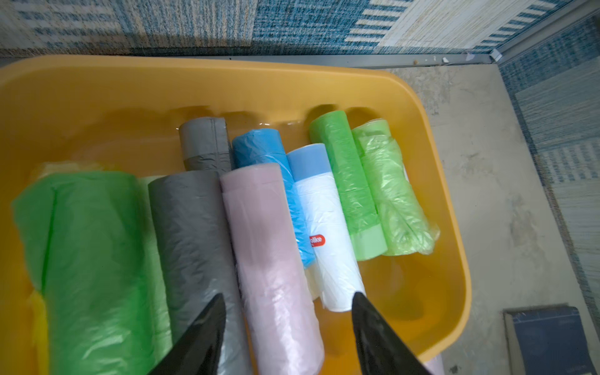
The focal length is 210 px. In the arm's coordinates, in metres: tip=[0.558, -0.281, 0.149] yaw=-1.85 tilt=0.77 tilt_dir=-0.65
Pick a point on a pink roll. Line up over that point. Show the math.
Pink roll: at (269, 253)
Where the gripper would land: (269, 283)
Gap right in the image ≈ -0.001 m
Gap up in the image ≈ 0.016 m
Image right, in the arm's axes = (cos(yaw), sin(yaw)) = (cos(-1.85), sin(-1.85)) = (-0.276, -0.961)
Image up, in the arm's axes = (-sin(yaw), cos(yaw)) = (0.961, -0.276)
Move = gap right * image right + gap up * image up = -0.001 * (-0.276, -0.961) + 0.016 * (0.961, -0.276) = (0.016, -0.003) m
Target = tip + move = (0.558, -0.281) + (0.016, -0.003) = (0.574, -0.284) m
Length of the move = sqrt(0.016^2 + (-0.003)^2) = 0.016 m
Already lined up (within 0.02 m)? 0.016 < 0.02, so yes
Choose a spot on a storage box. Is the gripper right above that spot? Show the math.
Storage box: at (227, 67)
Where the gripper would land: (269, 283)
Gap right in the image ≈ -0.034 m
Gap up in the image ≈ 0.141 m
Image right, in the arm's axes = (cos(yaw), sin(yaw)) = (cos(-1.85), sin(-1.85)) = (-0.276, -0.961)
Image up, in the arm's axes = (-sin(yaw), cos(yaw)) = (0.961, -0.276)
Move = gap right * image right + gap up * image up = -0.034 * (-0.276, -0.961) + 0.141 * (0.961, -0.276) = (0.145, -0.006) m
Target = tip + move = (0.558, -0.281) + (0.145, -0.006) = (0.703, -0.287) m
Length of the move = sqrt(0.145^2 + (-0.006)^2) = 0.145 m
Lined up (within 0.02 m)? 0.145 >= 0.02, so no
